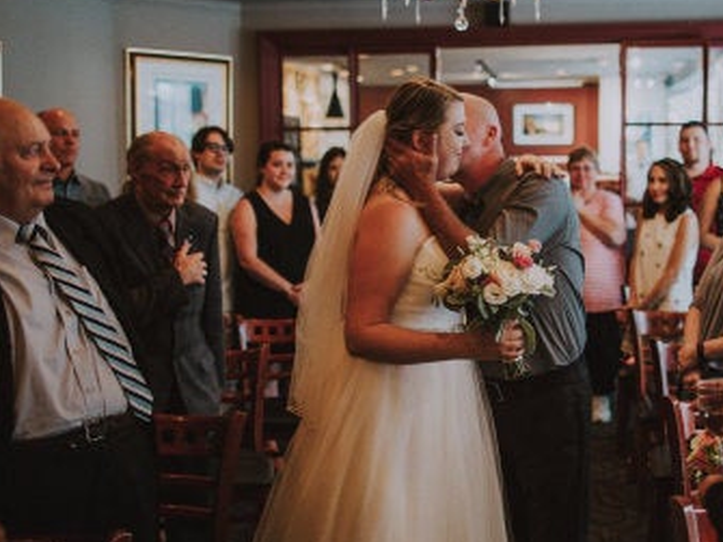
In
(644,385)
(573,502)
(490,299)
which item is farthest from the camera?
(644,385)

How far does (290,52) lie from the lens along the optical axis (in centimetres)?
873

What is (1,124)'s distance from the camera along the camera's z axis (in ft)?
7.02

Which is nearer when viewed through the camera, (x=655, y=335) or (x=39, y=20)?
(x=655, y=335)

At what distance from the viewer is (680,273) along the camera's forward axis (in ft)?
16.5

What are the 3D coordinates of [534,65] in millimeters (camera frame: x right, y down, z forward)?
(2440, -2903, 12125)

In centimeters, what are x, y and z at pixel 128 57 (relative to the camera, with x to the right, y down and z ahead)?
(-209, -194, 822)

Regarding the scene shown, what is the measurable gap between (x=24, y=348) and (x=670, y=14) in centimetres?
732

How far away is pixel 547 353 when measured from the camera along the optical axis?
101 inches

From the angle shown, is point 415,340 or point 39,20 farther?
point 39,20

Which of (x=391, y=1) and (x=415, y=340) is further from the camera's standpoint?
(x=391, y=1)

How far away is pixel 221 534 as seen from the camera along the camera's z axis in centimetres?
253

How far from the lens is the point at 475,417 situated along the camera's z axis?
2473 mm

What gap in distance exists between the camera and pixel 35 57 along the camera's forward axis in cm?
725

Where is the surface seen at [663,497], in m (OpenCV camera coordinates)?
(1.17, 0.88, 3.30)

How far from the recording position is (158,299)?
2.85 meters

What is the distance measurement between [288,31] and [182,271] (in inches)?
231

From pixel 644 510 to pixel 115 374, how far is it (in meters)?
2.97

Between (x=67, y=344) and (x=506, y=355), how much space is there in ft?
3.50

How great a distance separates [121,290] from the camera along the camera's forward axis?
2.48 m

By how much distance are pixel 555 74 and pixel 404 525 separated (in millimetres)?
11457

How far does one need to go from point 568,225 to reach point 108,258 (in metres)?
1.35

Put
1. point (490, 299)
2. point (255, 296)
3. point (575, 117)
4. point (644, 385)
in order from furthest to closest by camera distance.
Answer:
point (575, 117) > point (255, 296) > point (644, 385) > point (490, 299)
